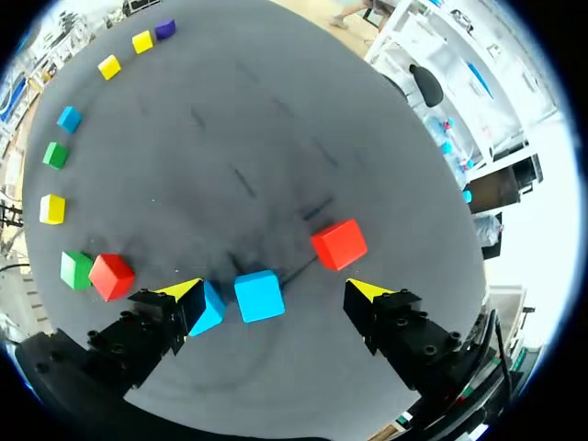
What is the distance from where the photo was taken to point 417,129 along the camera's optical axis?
217 mm

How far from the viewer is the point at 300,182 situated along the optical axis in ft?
0.564

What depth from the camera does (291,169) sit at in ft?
0.566

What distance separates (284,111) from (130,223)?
0.620 ft

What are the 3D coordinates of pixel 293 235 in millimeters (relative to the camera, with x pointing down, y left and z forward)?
(18, -10, 162)

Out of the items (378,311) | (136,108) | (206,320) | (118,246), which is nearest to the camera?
(378,311)

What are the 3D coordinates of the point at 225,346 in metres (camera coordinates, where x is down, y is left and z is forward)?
(0.116, 0.049, 0.136)

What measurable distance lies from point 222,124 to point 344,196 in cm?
13.7

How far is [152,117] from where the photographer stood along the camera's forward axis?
0.160 m

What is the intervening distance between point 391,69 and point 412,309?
1.497 meters

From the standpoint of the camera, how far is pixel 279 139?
17.6cm

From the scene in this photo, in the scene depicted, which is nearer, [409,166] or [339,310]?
[339,310]

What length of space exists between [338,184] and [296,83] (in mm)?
135

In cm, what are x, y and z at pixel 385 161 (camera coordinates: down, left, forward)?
(-6.0, -11.8, 19.3)

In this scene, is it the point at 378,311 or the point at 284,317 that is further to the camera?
the point at 284,317

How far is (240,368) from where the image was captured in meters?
0.133

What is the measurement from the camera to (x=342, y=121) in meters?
0.193

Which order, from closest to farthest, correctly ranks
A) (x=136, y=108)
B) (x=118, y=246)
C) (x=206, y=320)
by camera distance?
(x=206, y=320)
(x=118, y=246)
(x=136, y=108)

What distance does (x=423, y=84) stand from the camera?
62.5cm

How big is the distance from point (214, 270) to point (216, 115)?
5.87 inches

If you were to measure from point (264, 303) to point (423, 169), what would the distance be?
0.813 feet

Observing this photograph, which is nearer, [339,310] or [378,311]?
[378,311]

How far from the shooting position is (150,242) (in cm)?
14.2
